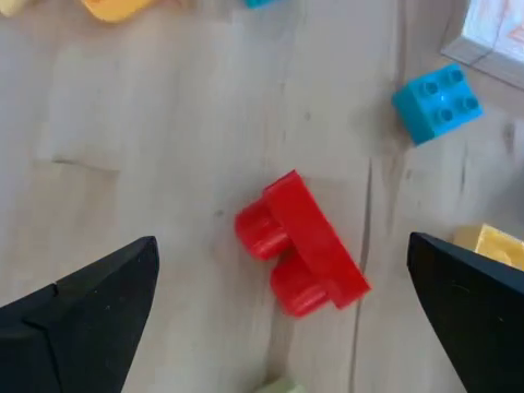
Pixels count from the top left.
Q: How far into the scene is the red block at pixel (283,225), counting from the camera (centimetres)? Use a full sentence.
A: The red block at pixel (283,225) has a depth from the camera of 15.6 centimetres.
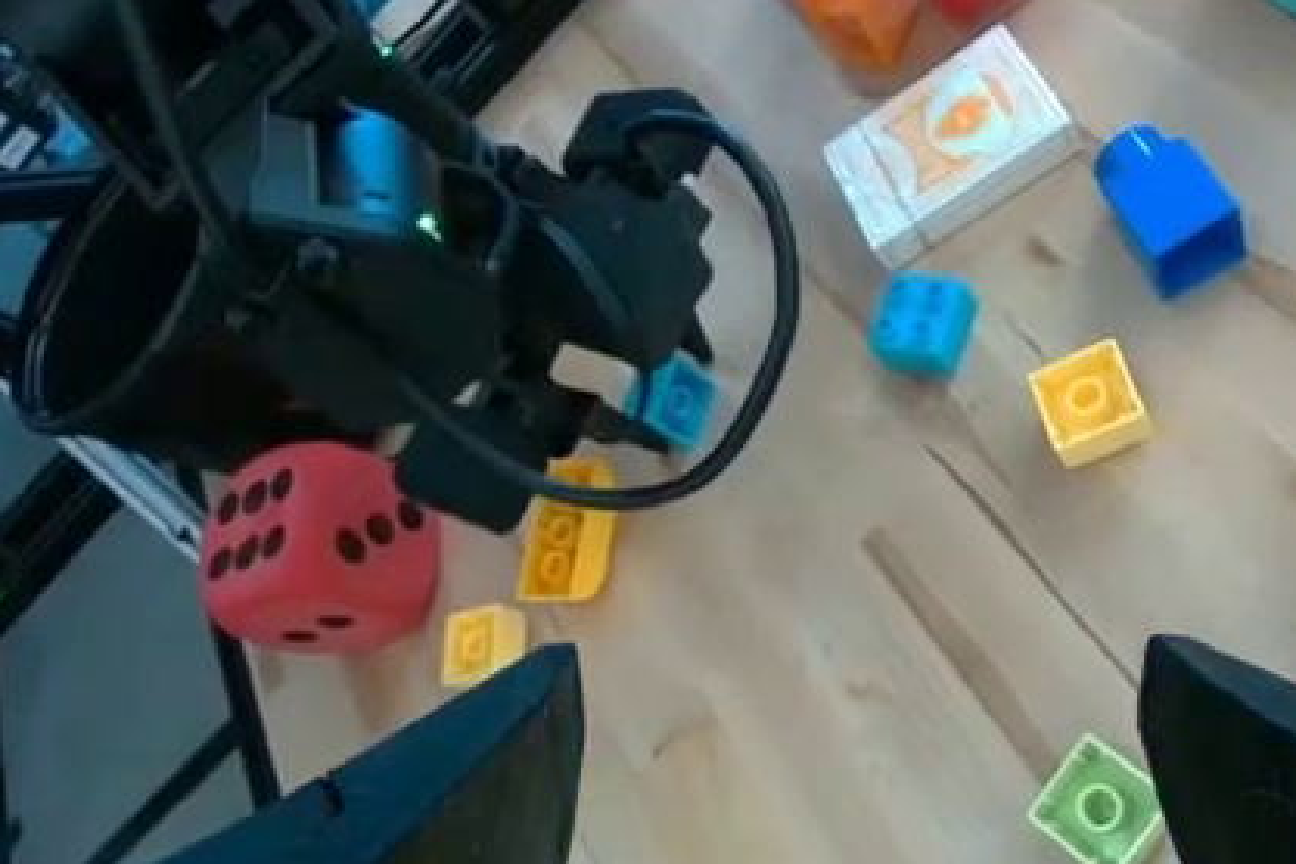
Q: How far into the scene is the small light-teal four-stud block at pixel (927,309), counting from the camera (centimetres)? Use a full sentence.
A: The small light-teal four-stud block at pixel (927,309) has a depth from the camera of 39.2 centimetres.
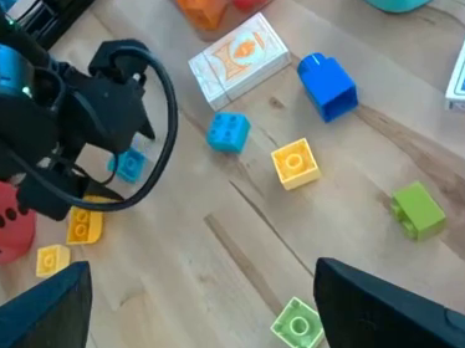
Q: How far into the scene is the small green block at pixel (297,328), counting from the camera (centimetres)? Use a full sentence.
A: The small green block at pixel (297,328) has a depth from the camera of 30.6 centimetres.
